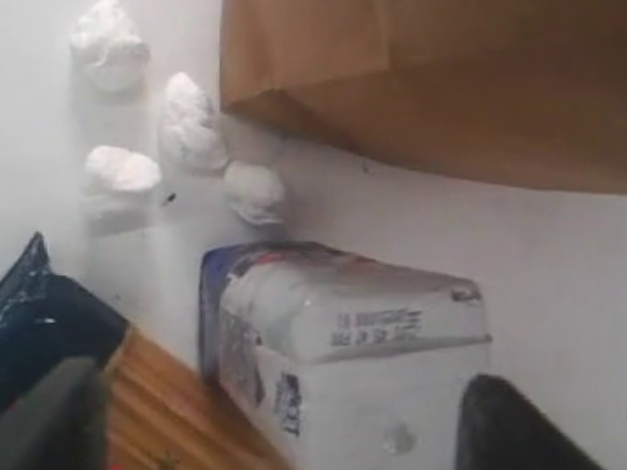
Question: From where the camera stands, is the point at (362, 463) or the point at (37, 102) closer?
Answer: The point at (362, 463)

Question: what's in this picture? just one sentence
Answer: a robot gripper's view of a white surface with some packaged goods, a brown paper item and several crumpled white wads on it.

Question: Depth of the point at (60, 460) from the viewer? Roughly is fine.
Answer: 10 centimeters

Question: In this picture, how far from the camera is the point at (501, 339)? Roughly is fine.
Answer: 31 centimeters

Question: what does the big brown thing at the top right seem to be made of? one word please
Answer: paper

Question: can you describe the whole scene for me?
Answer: a few items are spread out on a white surface, seen from above. there are four crumpled white wads at the upper left, a brown paper item at the upper right, and a white package with printing on it near the middle. a shiny dark and orange-brown packet is at the lower left, and dark gripper fingers poke in at the bottom.

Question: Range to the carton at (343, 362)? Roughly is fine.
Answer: 17 centimeters

